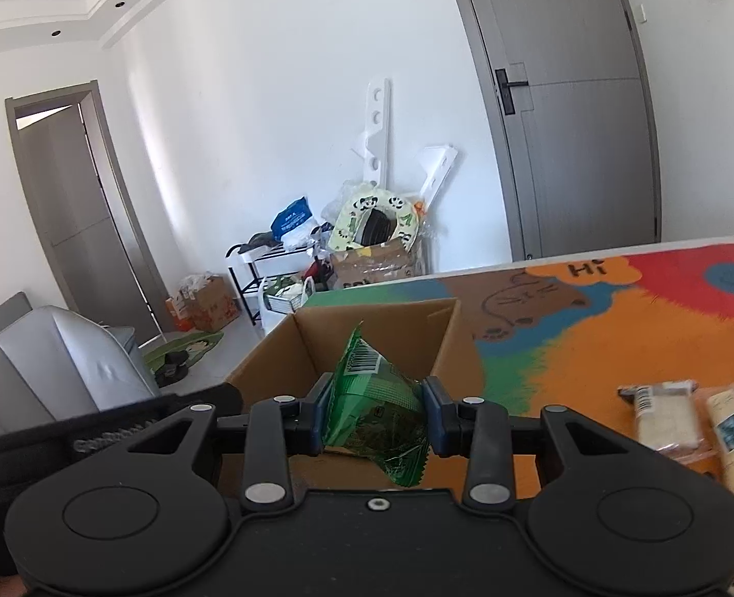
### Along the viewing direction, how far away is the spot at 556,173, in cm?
About 162.6cm.

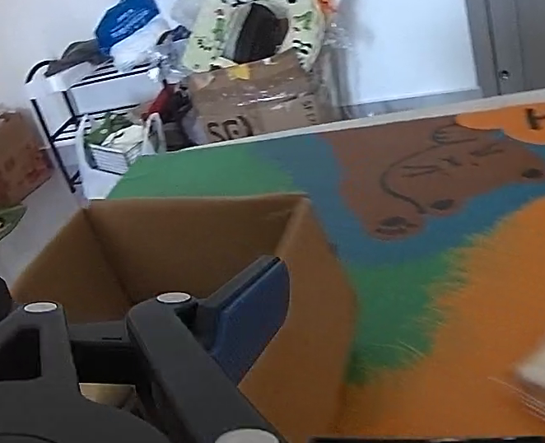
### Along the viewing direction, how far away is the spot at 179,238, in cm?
About 34.3cm.

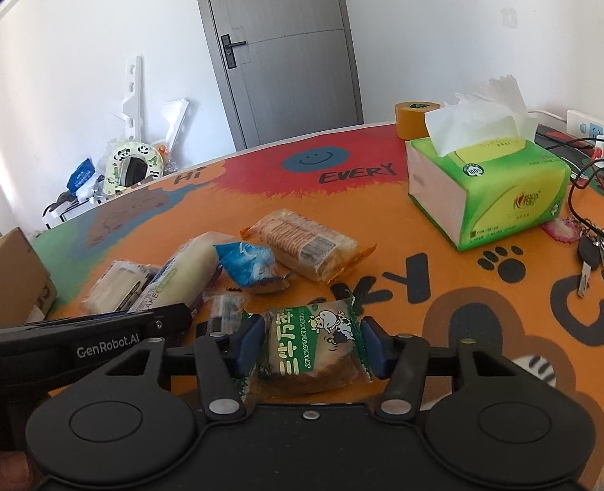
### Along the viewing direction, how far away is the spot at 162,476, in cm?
About 3.4cm.

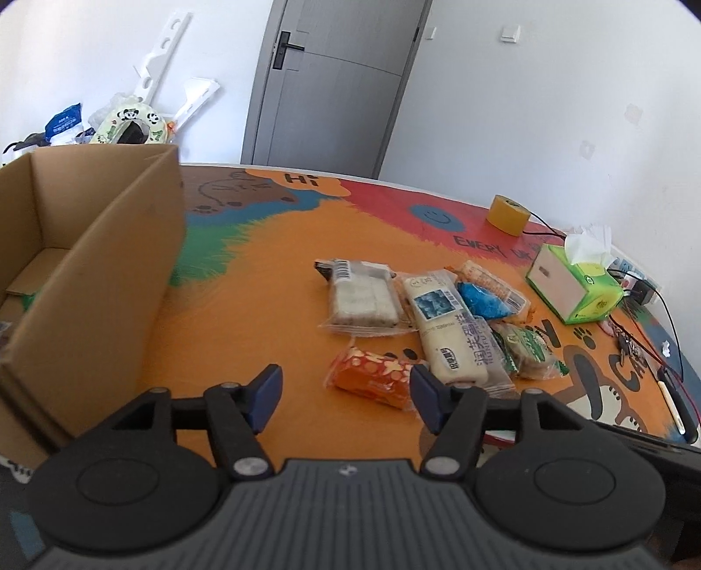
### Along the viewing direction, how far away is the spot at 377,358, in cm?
About 19.0cm.

